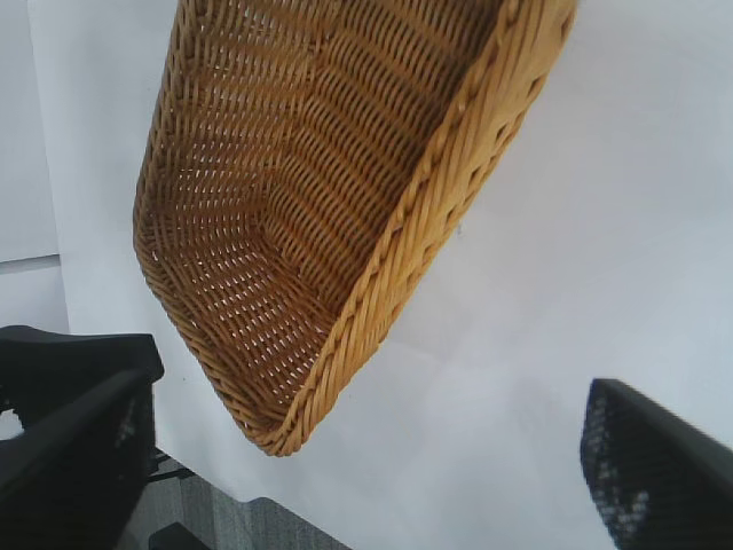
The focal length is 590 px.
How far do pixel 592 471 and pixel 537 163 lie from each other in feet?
0.585

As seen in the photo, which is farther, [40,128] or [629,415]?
[40,128]

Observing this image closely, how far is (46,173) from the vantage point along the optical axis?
0.683 m

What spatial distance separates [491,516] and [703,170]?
0.199 m

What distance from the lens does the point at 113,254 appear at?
1.868 ft

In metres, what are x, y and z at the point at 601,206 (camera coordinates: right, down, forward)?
(0.099, -0.024, 0.253)

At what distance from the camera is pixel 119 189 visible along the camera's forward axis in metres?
0.546

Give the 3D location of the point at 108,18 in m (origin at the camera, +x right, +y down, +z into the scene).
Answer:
(-0.229, -0.212, 0.518)

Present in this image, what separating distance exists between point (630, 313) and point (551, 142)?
0.269 feet

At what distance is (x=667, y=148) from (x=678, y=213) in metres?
0.026

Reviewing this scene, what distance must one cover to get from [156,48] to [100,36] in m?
0.098

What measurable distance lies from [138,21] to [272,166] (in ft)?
0.693

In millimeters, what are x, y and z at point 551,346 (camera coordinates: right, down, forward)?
(85, 40, 276)

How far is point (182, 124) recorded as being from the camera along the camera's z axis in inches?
13.05

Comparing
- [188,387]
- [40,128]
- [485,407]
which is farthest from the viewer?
[40,128]

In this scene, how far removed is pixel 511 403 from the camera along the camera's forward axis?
11.59 inches

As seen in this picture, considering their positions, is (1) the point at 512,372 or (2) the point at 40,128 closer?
(1) the point at 512,372

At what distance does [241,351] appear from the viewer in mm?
342

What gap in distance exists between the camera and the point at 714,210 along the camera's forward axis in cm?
22.5

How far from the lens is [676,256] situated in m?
0.236

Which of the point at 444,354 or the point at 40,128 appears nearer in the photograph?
the point at 444,354

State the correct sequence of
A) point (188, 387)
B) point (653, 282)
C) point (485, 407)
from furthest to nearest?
point (188, 387) → point (485, 407) → point (653, 282)

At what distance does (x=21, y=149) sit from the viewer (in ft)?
2.173
